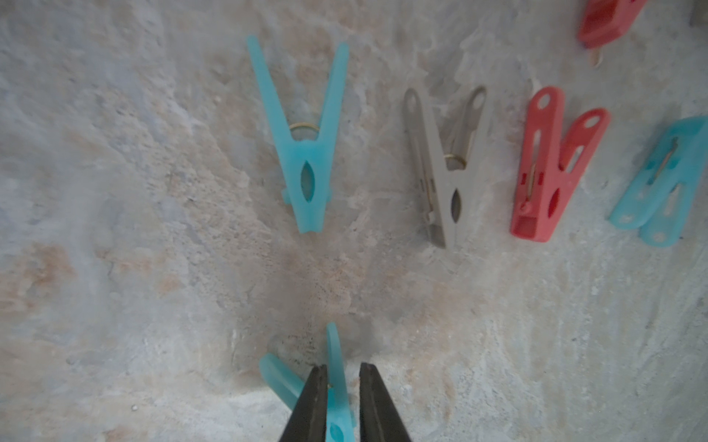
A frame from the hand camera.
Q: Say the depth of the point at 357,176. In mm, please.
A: 94 millimetres
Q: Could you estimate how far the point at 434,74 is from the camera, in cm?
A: 9.3 centimetres
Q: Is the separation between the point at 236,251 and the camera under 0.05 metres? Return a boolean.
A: False
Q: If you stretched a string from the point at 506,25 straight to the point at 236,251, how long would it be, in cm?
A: 13.0 centimetres
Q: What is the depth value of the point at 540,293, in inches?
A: 4.9 inches
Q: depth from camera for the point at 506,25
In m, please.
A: 0.095 metres
